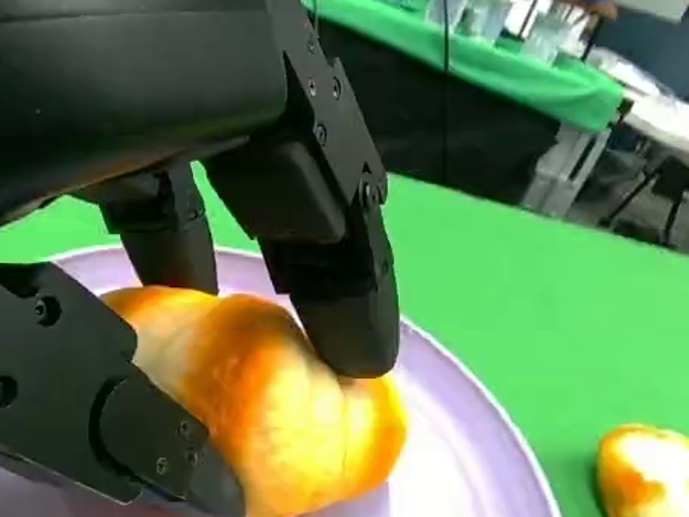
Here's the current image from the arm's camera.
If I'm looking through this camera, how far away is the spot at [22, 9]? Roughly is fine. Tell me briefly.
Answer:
6 cm from the camera.
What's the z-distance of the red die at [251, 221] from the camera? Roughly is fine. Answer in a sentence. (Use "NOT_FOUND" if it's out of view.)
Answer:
NOT_FOUND
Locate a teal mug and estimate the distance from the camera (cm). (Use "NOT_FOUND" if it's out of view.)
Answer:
NOT_FOUND
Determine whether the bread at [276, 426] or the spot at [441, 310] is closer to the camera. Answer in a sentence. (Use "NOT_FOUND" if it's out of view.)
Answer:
That's the bread at [276, 426].
